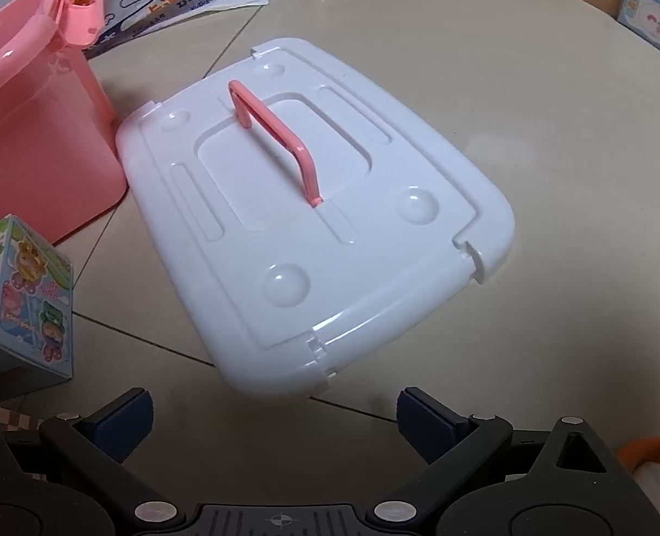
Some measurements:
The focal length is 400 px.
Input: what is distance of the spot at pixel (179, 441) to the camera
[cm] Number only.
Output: 19.4
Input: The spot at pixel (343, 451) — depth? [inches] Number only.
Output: 7.3
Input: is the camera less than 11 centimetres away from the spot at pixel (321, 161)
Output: no
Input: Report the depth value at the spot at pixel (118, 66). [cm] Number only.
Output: 39.8
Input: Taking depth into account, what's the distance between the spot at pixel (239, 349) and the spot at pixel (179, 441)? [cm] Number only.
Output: 6.2
